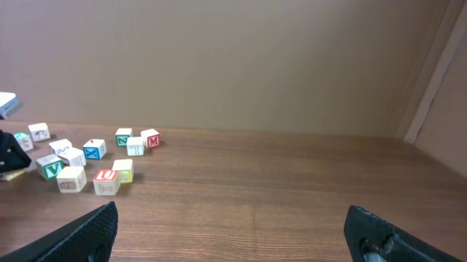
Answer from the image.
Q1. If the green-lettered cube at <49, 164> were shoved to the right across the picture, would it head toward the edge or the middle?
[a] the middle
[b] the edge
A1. [a]

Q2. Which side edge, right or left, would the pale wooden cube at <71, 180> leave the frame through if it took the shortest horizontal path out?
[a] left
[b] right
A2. [a]

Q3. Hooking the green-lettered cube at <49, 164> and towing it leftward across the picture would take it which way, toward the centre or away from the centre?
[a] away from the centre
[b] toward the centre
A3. [a]

